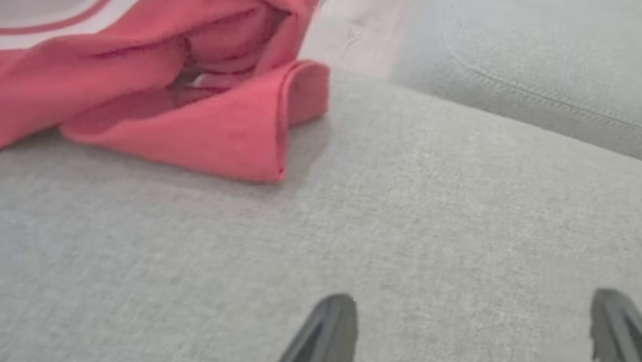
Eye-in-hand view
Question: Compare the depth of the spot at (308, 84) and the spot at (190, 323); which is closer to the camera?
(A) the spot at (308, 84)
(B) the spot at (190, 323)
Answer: (B) the spot at (190, 323)

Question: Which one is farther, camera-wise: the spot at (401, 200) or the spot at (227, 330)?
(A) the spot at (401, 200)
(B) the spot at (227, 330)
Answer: (A) the spot at (401, 200)

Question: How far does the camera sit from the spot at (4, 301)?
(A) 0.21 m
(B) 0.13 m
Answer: (A) 0.21 m

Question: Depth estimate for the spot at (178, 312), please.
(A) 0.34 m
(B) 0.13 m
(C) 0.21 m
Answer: (C) 0.21 m

